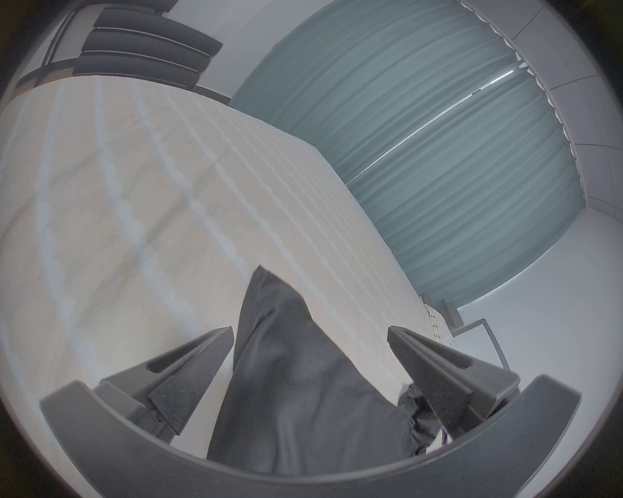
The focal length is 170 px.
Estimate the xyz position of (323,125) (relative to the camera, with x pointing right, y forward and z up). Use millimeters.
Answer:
(103, 1250, 1063)

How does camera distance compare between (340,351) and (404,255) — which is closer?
(340,351)

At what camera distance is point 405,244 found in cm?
137.3

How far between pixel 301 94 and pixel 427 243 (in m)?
1.750

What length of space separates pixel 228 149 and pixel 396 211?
136.2 cm

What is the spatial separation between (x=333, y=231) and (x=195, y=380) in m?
0.415

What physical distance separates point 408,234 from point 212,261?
1.517 meters

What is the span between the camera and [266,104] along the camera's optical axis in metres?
1.321

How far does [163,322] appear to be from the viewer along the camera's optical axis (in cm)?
9.3

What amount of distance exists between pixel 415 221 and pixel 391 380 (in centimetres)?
133.1

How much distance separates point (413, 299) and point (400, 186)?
0.881 meters

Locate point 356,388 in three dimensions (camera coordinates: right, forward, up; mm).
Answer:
(63, 186, -194)

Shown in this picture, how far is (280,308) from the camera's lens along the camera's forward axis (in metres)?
0.173

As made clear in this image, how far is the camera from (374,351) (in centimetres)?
28.4

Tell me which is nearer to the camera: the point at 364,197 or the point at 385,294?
the point at 385,294

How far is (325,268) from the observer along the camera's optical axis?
1.015ft

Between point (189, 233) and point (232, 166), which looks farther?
point (232, 166)

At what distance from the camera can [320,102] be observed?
117.3 centimetres

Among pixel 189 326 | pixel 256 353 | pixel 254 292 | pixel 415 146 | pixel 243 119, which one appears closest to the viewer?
pixel 189 326

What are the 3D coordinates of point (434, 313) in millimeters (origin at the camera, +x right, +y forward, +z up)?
(985, 1101, -516)

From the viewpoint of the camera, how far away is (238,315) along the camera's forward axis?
0.470 feet

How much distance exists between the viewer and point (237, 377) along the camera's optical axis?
10.6 centimetres

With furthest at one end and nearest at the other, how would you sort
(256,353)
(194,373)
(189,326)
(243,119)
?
1. (243,119)
2. (256,353)
3. (189,326)
4. (194,373)
